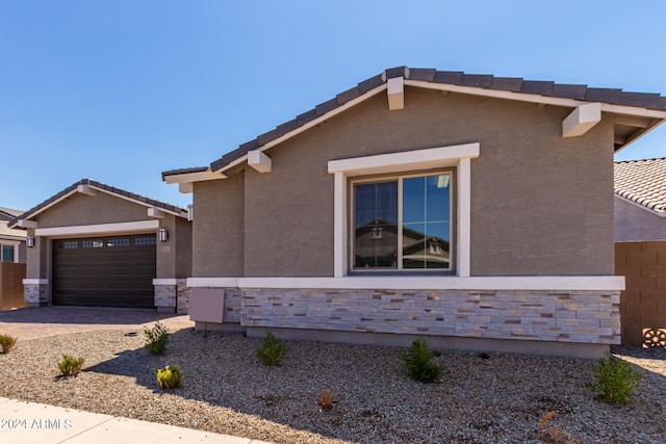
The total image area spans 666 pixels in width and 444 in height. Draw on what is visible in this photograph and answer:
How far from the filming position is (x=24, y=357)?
20.3 feet

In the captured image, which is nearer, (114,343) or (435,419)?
(435,419)

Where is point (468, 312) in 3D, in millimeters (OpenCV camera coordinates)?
(2346, 1564, 5586)

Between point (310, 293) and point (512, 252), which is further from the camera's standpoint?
point (310, 293)

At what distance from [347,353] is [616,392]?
12.2ft

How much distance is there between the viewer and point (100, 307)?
41.9 ft

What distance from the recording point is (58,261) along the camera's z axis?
44.6ft

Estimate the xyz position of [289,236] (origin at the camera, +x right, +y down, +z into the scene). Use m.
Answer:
(-0.90, 0.30, 6.75)

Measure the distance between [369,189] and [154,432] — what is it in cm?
514

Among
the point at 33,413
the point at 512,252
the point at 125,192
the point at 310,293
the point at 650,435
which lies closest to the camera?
the point at 650,435

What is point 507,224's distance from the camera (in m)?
5.52

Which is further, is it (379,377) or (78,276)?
(78,276)

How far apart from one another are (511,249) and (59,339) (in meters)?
9.86

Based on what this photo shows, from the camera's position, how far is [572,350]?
521 cm

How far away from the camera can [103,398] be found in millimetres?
4352

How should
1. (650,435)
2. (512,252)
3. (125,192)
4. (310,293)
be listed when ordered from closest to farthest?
(650,435), (512,252), (310,293), (125,192)

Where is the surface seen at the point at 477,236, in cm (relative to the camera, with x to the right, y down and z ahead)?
(252, 25, 565)

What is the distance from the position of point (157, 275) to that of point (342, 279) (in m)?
8.40

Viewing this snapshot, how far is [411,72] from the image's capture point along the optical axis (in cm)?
586

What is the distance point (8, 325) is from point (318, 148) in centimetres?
1086

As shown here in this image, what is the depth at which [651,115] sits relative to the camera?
4855 millimetres

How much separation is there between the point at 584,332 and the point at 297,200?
5462 mm

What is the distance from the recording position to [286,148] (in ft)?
22.8
